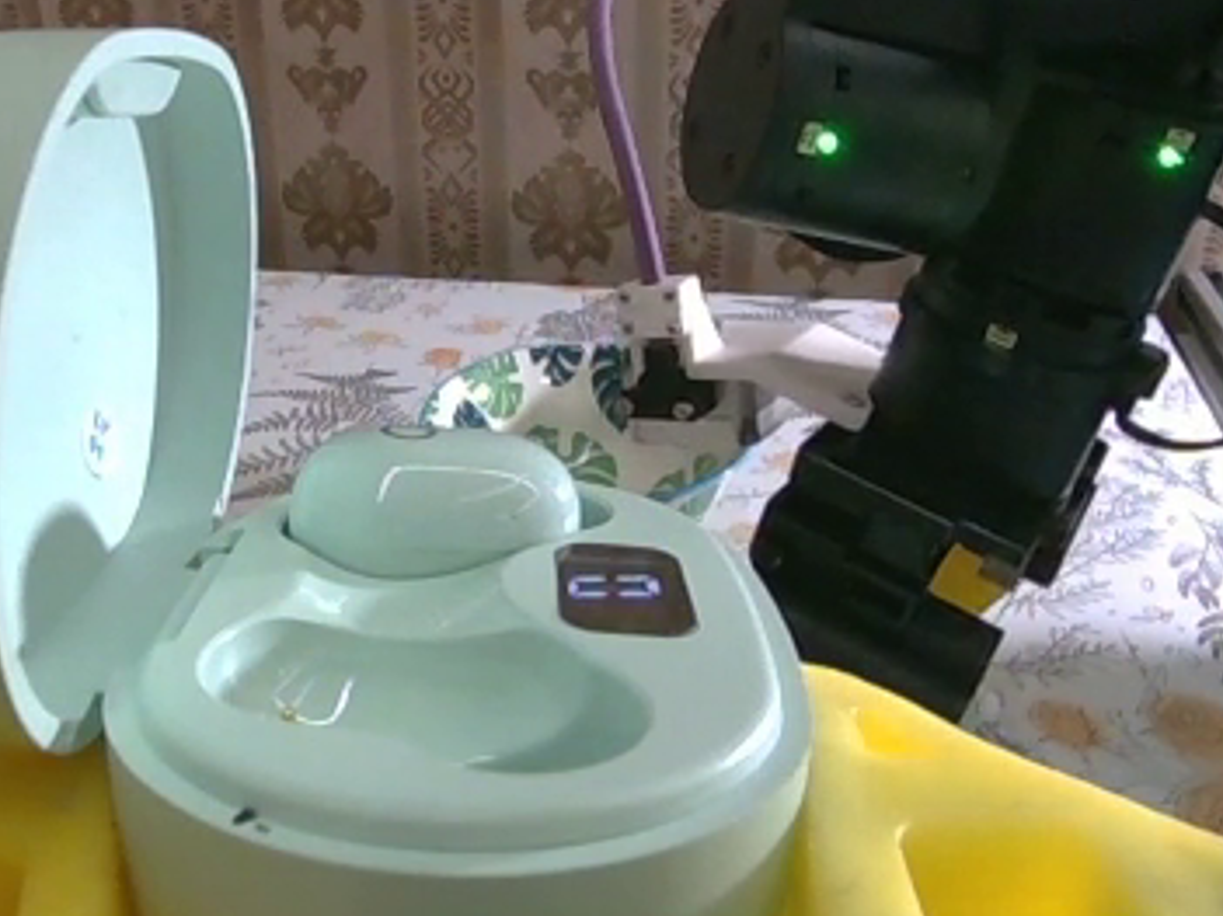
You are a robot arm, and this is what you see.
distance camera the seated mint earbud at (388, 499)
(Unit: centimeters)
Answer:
approximately 10.0 cm
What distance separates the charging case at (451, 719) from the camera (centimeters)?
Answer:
approximately 8.0 cm
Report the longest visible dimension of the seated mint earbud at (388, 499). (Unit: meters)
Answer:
approximately 0.021 m
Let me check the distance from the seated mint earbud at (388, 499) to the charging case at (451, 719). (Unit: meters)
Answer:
approximately 0.022 m
